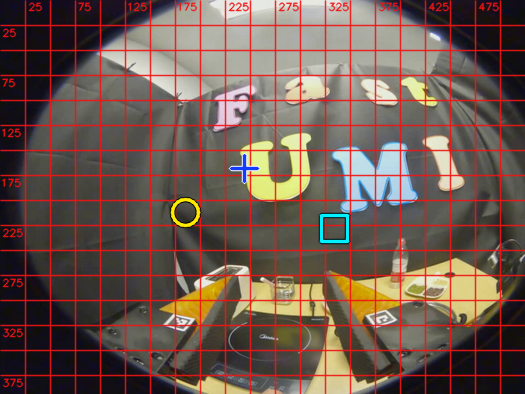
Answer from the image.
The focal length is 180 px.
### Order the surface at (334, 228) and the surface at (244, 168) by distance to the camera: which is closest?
The surface at (334, 228).

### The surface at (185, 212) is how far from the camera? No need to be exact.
Roughly 96 cm.

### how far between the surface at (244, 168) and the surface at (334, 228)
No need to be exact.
Roughly 54 cm.

